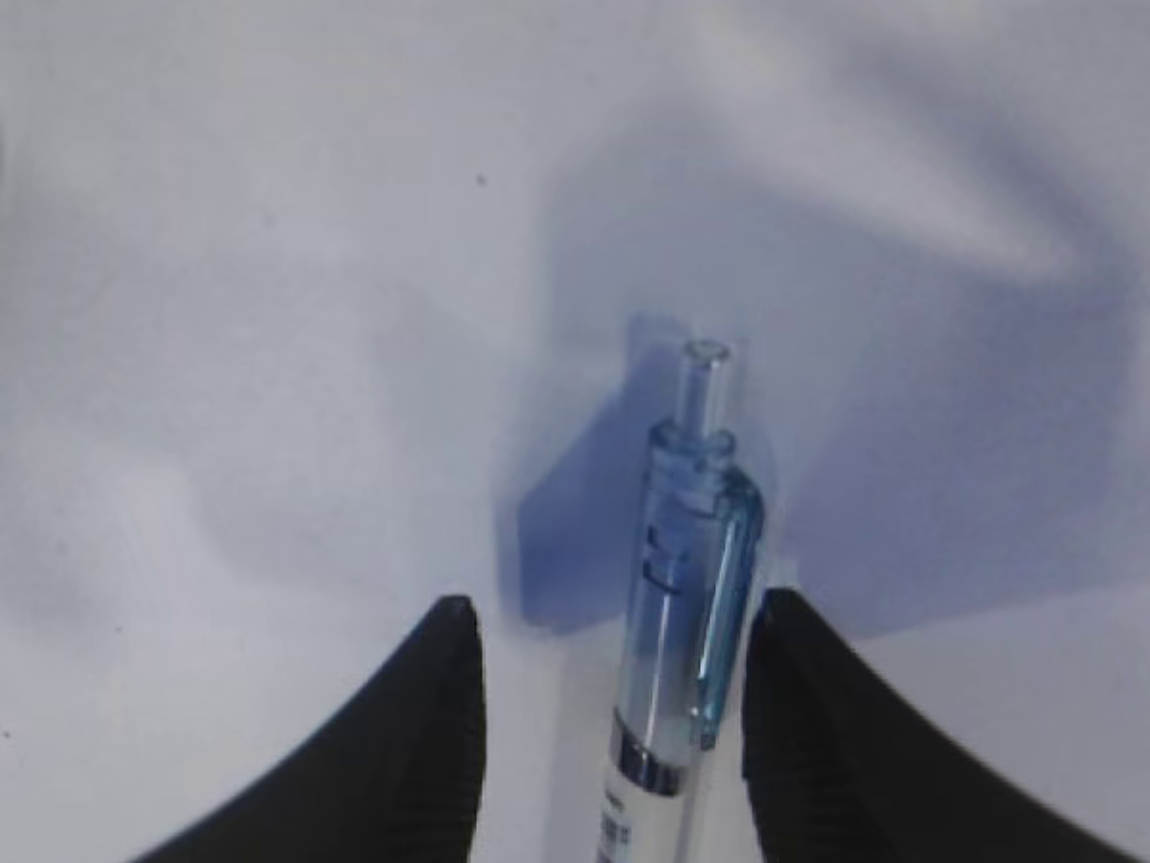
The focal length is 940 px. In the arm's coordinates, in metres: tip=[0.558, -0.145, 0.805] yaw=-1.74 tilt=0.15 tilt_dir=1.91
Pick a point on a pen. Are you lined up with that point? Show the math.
Pen: at (680, 634)
Spot straight below the gripper: (613, 577)
Error right in the image ≈ 0.009 m
Error up in the image ≈ -0.001 m
Image right, in the arm's axes = (cos(yaw), sin(yaw)) = (cos(-1.74), sin(-1.74)) = (-0.168, -0.986)
Image up, in the arm's axes = (-sin(yaw), cos(yaw)) = (0.986, -0.168)
Move = error right × image right + error up × image up = 0.009 × (-0.168, -0.986) + (-0.001) × (0.986, -0.168) = (-0.002, -0.009) m
New position = tip + move = (0.558, -0.145) + (-0.002, -0.009) = (0.556, -0.154) m
Length of the move = √((-0.002)² + (-0.009)²) = 0.009 m
Lined up (within 0.02 m)? 0.009 < 0.02, so yes
